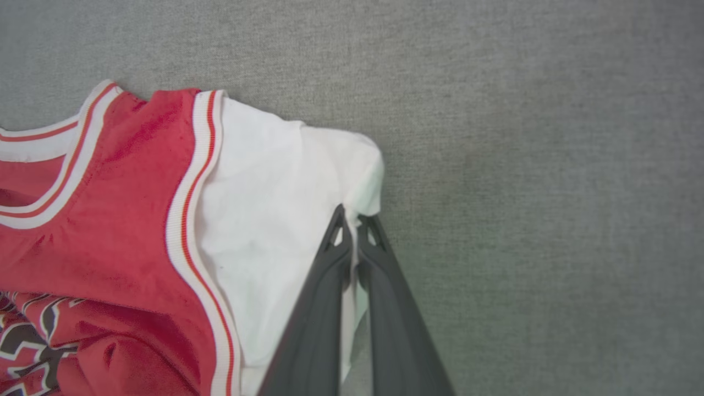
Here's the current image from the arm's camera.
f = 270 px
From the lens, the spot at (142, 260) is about 0.14 metres away.
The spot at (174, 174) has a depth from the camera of 0.14 metres.
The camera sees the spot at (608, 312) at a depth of 0.11 metres.
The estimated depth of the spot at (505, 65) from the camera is 0.12 metres.
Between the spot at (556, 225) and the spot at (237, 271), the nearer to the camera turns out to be the spot at (556, 225).
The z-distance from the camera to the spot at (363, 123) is 0.13 metres.
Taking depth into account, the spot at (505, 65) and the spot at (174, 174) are 0.17 metres apart.
